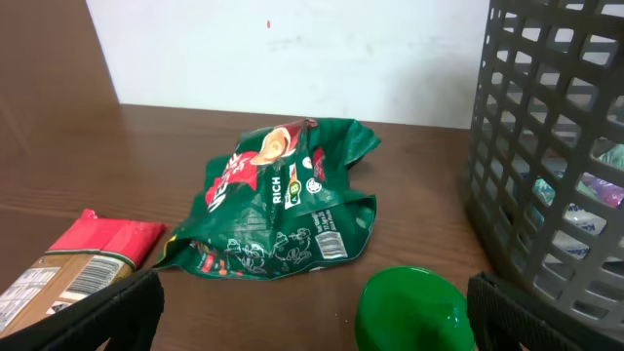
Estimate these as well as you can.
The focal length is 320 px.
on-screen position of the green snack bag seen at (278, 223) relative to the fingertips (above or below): Above.
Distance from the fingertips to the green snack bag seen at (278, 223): 179 mm.
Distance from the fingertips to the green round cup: 113 mm.
